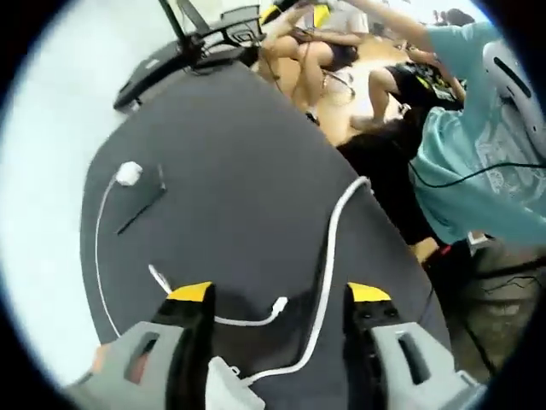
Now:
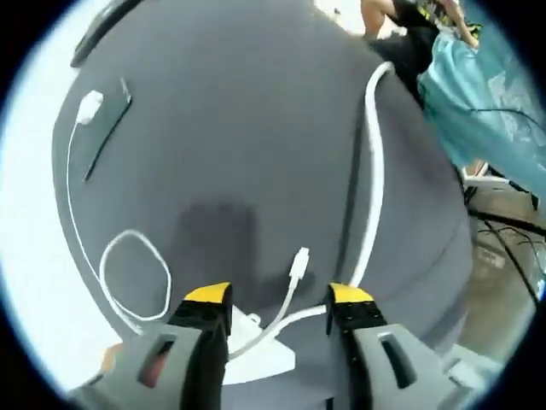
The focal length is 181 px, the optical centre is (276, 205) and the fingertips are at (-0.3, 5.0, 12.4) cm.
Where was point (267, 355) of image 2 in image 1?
[242, 400]
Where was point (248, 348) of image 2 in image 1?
[225, 388]
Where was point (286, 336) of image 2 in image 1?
[259, 389]
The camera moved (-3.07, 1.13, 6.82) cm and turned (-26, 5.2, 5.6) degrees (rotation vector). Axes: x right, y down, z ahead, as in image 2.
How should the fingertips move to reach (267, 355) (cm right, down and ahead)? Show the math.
In image 1: (242, 400)
Lens distortion: too large to triangulate
Depth ≈ 13.1 cm
Right of the camera ≈ -0.8 cm
Down from the camera ≈ 14.7 cm
Offset = (right, down, depth) - fingertips = (-0.8, 14.7, 13.1) - (-0.3, 5.0, 12.4) = (-0.5, 9.7, 0.7) cm
Between the fingers? no
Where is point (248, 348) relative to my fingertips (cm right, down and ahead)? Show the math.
In image 1: (225, 388)
Lens distortion: too large to triangulate
Depth ≈ 12.9 cm
Right of the camera ≈ -2.6 cm
Down from the camera ≈ 13.3 cm
Offset = (right, down, depth) - fingertips = (-2.6, 13.3, 12.9) - (-0.3, 5.0, 12.4) = (-2.3, 8.3, 0.5) cm
Between the fingers? no
